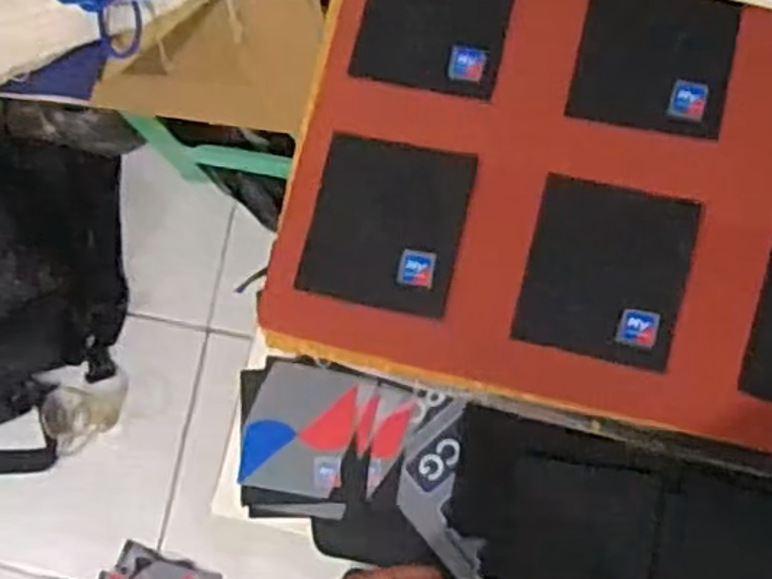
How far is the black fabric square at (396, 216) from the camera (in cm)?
53.6
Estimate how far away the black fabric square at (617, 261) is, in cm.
52.0
